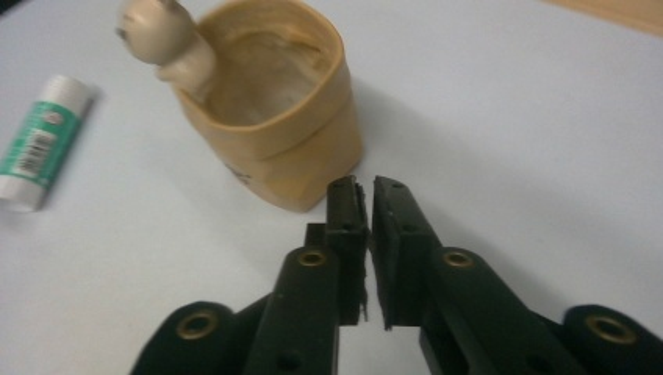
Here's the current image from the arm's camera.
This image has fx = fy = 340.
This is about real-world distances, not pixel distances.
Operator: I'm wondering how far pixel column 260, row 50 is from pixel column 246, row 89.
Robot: 0.020 metres
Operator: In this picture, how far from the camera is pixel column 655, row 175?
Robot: 0.160 metres
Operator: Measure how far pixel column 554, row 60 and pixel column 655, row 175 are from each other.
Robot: 0.084 metres
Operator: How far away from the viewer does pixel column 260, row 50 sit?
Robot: 0.164 metres
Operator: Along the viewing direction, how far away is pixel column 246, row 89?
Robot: 0.171 metres
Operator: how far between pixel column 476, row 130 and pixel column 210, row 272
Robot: 0.163 metres
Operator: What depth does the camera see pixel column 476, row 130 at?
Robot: 0.189 metres
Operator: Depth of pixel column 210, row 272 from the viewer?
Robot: 0.177 metres
